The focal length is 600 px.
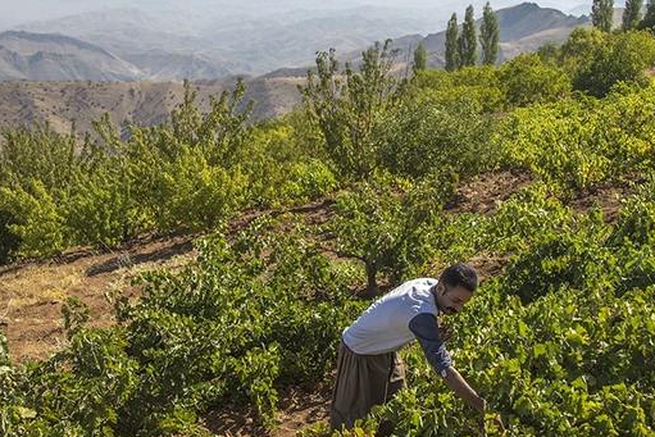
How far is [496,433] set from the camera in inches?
147

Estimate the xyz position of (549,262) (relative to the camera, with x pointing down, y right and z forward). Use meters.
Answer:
(0.48, 2.43, 6.39)

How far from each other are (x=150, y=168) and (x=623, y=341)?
1249cm

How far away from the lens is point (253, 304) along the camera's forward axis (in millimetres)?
6802

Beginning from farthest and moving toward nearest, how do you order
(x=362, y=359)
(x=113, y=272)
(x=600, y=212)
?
(x=113, y=272) → (x=600, y=212) → (x=362, y=359)

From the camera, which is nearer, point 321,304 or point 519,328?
point 519,328

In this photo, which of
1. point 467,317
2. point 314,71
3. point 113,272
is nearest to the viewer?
point 467,317

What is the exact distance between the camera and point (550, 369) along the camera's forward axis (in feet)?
14.0

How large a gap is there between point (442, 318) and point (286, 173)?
903 cm

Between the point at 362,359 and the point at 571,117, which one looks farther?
the point at 571,117

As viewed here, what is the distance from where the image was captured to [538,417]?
12.7 ft

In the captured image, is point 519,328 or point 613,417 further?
point 519,328

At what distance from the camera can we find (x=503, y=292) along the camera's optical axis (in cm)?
657

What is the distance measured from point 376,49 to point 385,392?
39.8 ft

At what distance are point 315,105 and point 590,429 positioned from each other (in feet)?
39.4

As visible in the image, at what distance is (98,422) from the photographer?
5260 millimetres

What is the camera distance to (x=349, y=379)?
466 cm

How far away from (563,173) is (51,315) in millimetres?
9214

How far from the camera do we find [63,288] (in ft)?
37.8

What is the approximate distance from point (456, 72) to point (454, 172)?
93.3ft

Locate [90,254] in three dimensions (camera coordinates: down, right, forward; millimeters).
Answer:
(906, -5972, 15614)

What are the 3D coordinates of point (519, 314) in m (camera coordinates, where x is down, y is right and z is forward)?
(0.86, 1.72, 5.23)

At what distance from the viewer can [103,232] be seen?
599 inches
